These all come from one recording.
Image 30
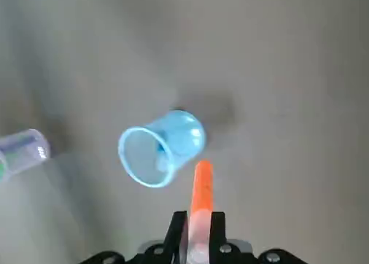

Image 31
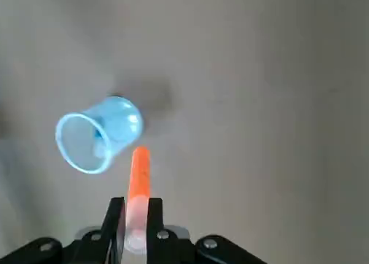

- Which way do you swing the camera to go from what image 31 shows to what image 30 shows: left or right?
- left
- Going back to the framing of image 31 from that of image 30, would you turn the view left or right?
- right
